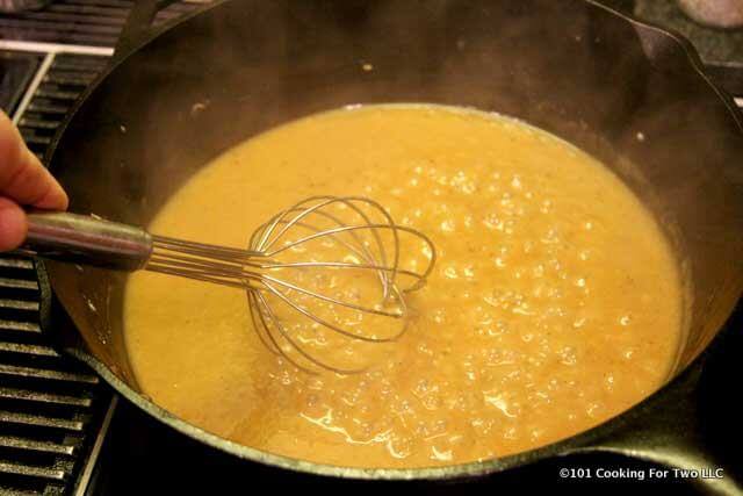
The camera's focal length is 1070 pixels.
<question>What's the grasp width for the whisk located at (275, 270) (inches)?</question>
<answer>3 in</answer>
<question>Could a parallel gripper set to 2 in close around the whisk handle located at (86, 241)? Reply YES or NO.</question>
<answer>YES</answer>
